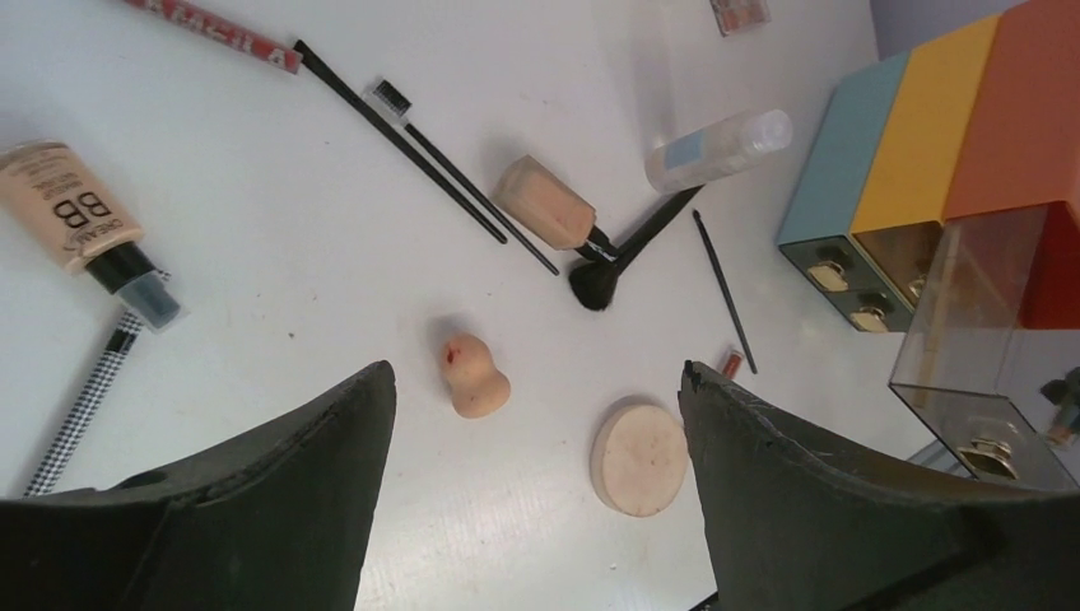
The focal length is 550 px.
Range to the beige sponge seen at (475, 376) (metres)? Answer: Approximately 0.338 m.
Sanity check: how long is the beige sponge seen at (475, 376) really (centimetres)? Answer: Approximately 5.3 cm.
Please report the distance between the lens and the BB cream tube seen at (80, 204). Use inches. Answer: Approximately 9.6 in.
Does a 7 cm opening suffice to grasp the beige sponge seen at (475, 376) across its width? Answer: Yes.
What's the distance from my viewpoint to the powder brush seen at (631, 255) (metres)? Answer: Approximately 0.432 m.
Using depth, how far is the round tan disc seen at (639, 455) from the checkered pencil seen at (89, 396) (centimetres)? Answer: Approximately 34.6 cm.
